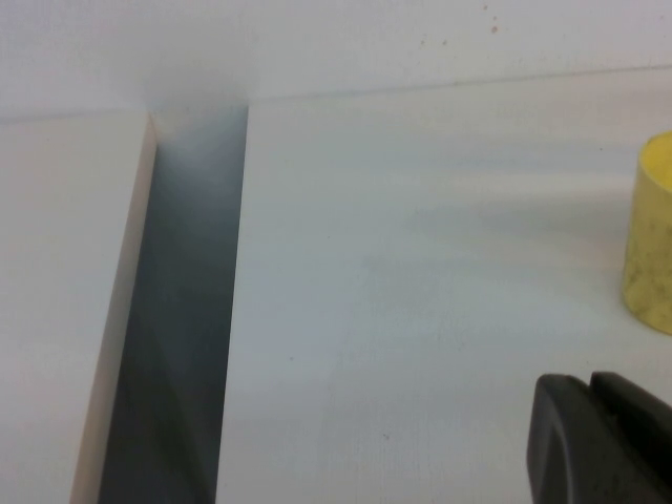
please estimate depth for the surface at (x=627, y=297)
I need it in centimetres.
32.4 cm
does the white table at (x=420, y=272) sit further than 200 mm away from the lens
yes
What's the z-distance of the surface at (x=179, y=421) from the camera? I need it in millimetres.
780 mm
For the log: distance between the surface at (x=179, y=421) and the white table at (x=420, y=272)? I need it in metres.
0.515 m
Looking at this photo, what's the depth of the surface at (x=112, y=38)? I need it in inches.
20.4 in
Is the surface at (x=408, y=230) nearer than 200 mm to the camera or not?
no
